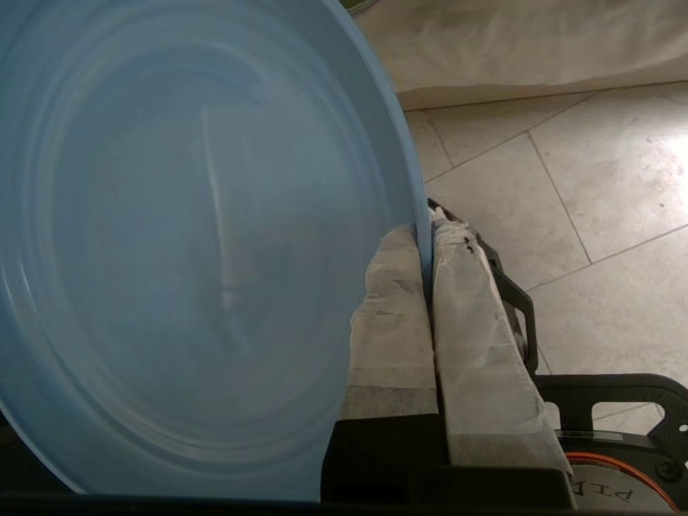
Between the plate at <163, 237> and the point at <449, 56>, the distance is 54.8 cm.
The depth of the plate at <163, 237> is 18.9 cm.
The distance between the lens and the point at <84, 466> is 18.4 cm.
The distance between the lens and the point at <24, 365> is 19.1 cm.
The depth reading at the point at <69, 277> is 19.4 cm.
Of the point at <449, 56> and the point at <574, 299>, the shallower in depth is the point at <449, 56>.
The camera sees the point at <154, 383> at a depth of 19.7 cm.
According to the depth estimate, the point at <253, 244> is 17.9 cm from the camera.
